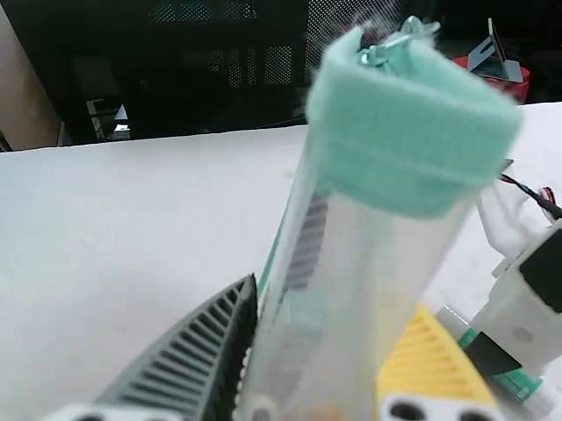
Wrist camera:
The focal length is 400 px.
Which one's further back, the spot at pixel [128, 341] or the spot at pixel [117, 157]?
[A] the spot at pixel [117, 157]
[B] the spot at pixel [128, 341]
[A] the spot at pixel [117, 157]
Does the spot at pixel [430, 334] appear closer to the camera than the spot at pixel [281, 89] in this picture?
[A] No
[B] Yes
[B] Yes
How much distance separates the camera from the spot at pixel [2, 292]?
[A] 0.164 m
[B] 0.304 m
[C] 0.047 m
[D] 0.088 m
[B] 0.304 m
